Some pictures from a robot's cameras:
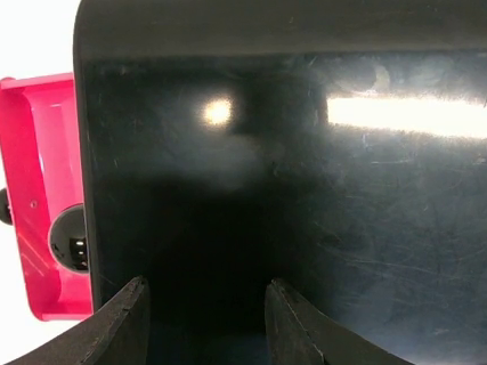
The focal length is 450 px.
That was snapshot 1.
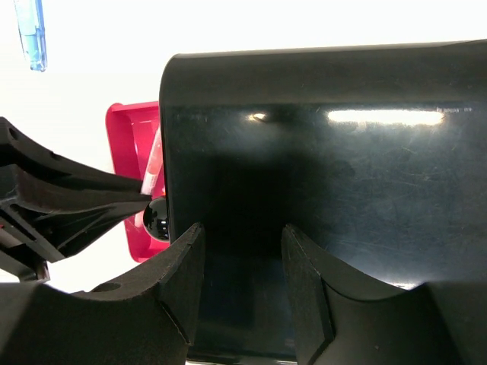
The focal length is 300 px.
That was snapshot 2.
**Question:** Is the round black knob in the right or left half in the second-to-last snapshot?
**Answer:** Left.

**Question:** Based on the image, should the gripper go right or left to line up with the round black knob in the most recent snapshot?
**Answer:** Left.

